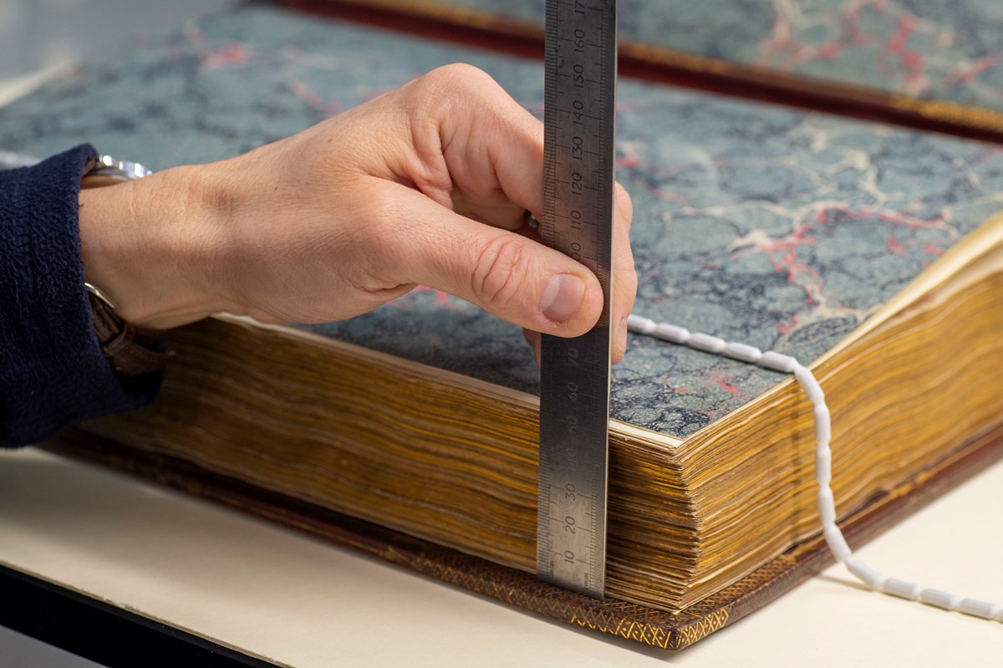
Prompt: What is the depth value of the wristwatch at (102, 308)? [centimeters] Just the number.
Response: 59.8

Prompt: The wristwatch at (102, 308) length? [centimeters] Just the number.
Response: 6.4

